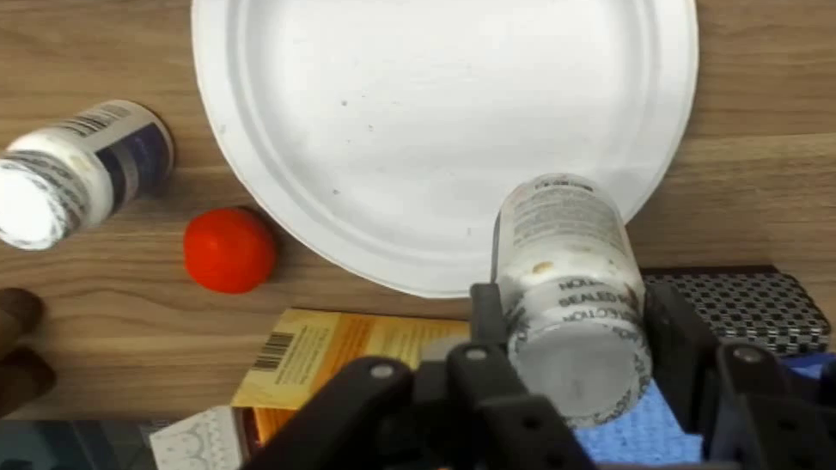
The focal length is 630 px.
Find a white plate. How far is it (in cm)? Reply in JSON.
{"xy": [424, 71], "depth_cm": 29.3}
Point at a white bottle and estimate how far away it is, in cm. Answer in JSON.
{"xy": [569, 269], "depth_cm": 16.6}
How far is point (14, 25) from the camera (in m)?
0.305
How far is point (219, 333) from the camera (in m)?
0.378
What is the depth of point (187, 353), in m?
0.388
